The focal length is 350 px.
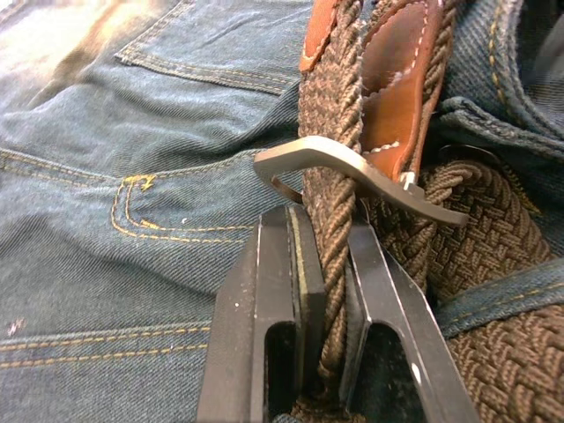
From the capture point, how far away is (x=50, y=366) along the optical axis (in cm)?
12.3

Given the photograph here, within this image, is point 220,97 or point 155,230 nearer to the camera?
point 155,230

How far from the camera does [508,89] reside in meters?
0.082

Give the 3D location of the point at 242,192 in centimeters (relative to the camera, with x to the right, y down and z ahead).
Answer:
(-1.4, -0.6, 13.7)

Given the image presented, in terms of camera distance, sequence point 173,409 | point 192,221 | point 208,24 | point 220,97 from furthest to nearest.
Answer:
point 208,24 → point 220,97 → point 192,221 → point 173,409

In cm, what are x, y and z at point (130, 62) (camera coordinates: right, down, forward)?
(-9.7, -9.5, 22.6)

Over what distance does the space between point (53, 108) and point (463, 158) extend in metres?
0.225

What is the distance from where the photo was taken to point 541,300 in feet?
0.254

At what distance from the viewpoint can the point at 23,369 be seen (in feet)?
0.409

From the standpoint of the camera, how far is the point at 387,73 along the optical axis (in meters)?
0.087

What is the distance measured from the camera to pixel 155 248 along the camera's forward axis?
13.0 cm

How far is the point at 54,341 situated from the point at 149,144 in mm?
96

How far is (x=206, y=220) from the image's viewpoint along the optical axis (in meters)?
0.134

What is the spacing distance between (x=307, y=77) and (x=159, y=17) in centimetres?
21.4

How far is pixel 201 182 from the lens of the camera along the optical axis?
147 millimetres

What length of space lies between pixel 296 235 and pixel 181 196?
86 millimetres

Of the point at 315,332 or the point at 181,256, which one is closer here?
the point at 315,332

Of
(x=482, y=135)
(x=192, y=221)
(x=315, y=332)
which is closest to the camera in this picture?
(x=315, y=332)

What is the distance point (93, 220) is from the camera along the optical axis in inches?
5.89

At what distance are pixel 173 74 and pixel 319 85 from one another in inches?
5.96

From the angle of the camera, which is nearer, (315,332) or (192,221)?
(315,332)

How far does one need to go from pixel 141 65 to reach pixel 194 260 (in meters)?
0.158

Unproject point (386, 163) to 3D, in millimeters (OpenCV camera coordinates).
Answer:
(23, -10, 75)
